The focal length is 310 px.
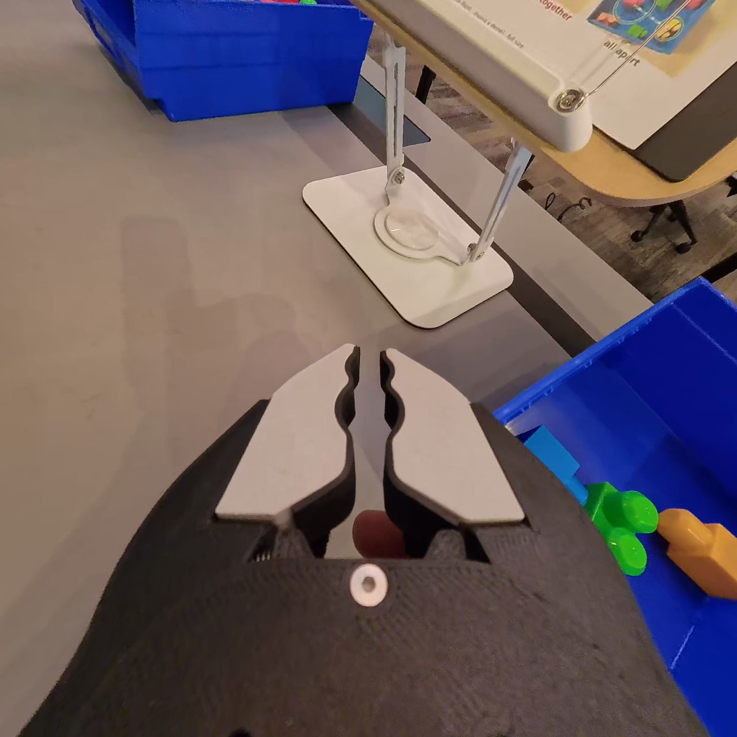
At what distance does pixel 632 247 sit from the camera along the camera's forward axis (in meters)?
1.979

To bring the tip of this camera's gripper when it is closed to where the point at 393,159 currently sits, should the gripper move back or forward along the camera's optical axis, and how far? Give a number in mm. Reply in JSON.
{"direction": "forward", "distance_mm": 200}

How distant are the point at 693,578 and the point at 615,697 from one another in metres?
0.310

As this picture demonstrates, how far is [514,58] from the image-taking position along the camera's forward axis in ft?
0.537

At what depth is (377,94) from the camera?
50.1 centimetres

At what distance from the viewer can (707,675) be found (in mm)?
192

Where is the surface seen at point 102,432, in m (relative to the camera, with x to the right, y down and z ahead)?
(-0.170, 0.041, 0.198)

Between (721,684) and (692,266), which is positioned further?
(692,266)

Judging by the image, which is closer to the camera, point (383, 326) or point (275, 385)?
point (275, 385)

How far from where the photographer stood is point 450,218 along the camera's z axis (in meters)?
0.380

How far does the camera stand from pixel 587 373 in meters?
0.316

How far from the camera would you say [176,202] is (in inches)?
11.87

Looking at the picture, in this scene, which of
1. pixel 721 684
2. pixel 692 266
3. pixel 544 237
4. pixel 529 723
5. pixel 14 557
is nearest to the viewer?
pixel 529 723

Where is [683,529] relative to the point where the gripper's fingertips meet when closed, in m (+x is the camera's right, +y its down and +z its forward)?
(0.230, 0.125, 0.081)

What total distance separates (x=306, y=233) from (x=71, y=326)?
21.0cm

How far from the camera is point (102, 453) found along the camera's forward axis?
19.3cm

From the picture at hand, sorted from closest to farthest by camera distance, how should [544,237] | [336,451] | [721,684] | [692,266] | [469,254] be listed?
1. [336,451]
2. [721,684]
3. [469,254]
4. [544,237]
5. [692,266]

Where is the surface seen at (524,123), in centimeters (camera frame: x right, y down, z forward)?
(9.2, -14.4, 18.2)

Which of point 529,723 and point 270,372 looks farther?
point 270,372

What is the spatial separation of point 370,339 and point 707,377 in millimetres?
295

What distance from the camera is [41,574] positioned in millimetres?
162

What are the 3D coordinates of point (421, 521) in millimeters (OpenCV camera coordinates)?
(12, 35, 70)

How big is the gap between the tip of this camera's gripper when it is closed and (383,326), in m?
0.148

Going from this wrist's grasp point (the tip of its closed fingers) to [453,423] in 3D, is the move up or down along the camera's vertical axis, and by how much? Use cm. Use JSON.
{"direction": "down", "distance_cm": 2.3}

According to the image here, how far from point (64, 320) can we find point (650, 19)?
39.7cm

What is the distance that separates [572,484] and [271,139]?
479 mm
